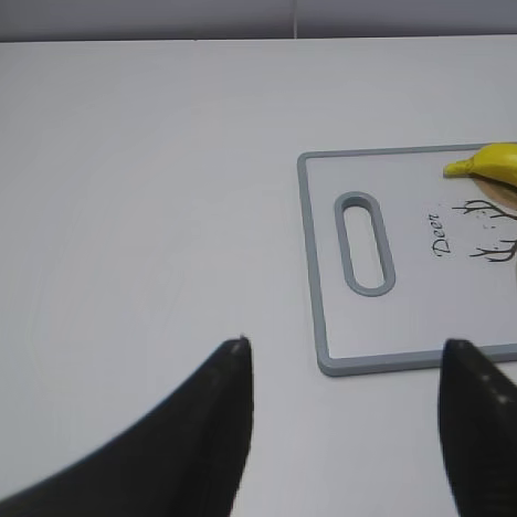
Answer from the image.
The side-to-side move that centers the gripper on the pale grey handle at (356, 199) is 15 mm right.
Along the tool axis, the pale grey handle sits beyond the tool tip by 365 mm.
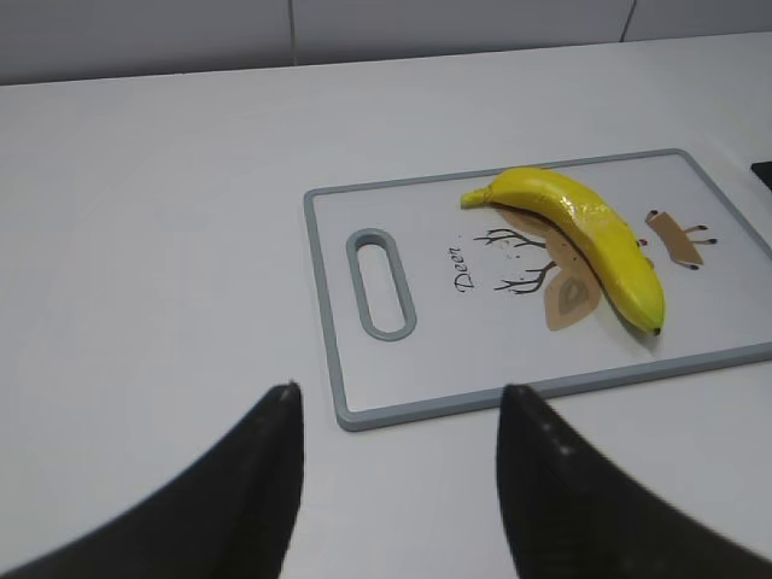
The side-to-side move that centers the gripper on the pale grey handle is 12 mm left.
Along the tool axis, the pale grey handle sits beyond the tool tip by 365 mm.
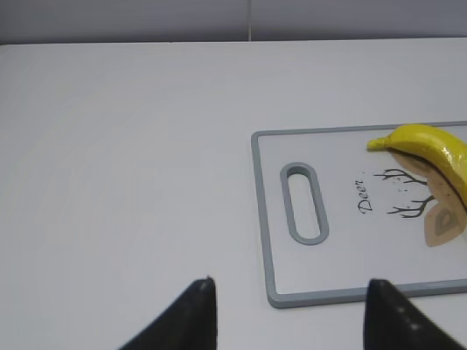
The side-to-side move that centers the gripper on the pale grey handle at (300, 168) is 17 mm right.
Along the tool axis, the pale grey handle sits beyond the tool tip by 366 mm.
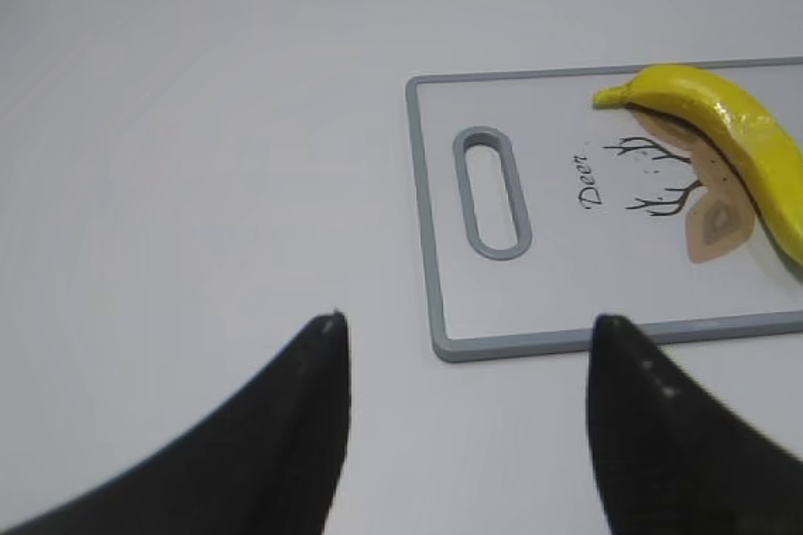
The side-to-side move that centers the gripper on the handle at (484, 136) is 17 mm right.
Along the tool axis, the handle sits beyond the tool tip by 365 mm.
